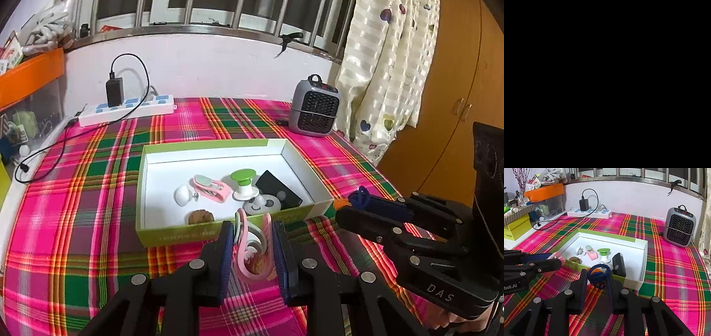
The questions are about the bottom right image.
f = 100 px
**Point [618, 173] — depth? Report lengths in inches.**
17.6 inches.

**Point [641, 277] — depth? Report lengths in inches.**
8.8 inches.

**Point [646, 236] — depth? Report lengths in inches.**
14.9 inches.

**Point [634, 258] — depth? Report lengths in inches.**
11.3 inches.

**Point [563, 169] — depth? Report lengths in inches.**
18.1 inches.

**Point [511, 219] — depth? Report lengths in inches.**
12.4 inches.

